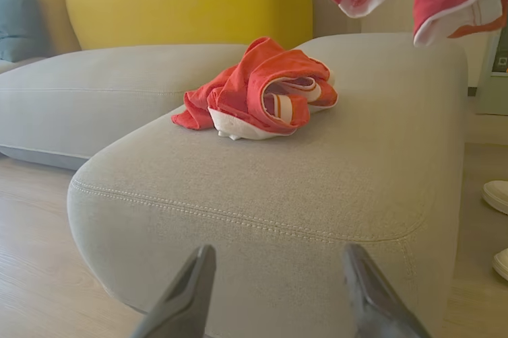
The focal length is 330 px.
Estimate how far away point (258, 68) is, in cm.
41.5
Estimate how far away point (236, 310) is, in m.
0.416
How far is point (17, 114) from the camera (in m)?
1.089
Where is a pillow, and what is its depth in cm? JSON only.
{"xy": [13, 42], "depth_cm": 139.9}
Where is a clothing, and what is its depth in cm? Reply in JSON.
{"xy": [256, 102], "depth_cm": 40.2}
